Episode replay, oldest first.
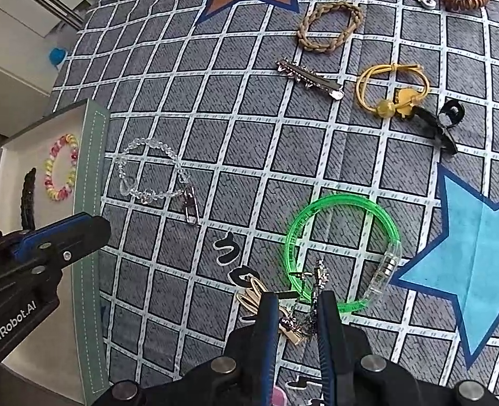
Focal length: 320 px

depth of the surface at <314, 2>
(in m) 0.258 metres
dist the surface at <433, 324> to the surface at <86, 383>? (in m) 0.291 metres
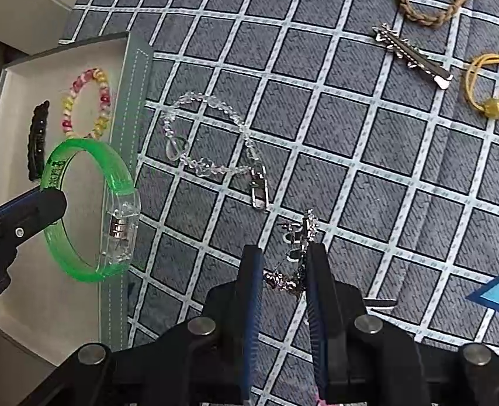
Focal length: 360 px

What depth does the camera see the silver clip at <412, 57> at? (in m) 0.204 metres
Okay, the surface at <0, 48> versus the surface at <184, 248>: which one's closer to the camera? The surface at <184, 248>
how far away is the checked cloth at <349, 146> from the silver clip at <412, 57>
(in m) 0.075 metres
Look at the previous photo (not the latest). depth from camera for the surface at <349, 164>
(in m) 0.219 metres
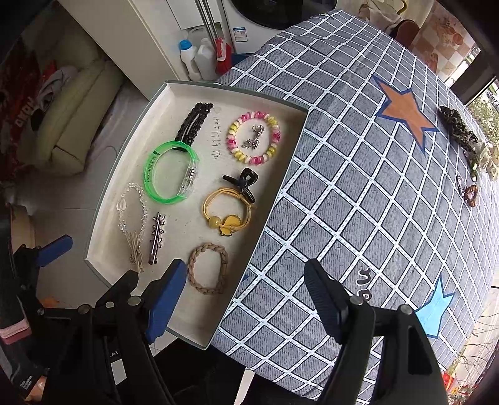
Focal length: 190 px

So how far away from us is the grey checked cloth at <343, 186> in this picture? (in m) 0.207 metres
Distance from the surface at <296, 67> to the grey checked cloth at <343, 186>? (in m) 0.214 metres
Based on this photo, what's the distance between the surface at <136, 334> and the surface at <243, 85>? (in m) 0.311 metres
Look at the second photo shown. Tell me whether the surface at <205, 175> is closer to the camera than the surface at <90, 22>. Yes
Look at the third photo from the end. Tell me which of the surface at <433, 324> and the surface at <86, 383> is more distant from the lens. The surface at <86, 383>
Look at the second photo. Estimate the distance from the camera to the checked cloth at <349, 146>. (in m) 0.224 metres
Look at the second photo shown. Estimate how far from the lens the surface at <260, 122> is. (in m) 0.247 metres
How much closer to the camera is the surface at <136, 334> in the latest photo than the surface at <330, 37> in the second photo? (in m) 0.177 metres
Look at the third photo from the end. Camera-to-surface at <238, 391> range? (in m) 0.067 metres
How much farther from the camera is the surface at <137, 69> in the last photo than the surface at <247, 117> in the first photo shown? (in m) 0.403 metres
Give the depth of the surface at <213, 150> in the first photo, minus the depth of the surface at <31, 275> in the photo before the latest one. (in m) -0.068 metres
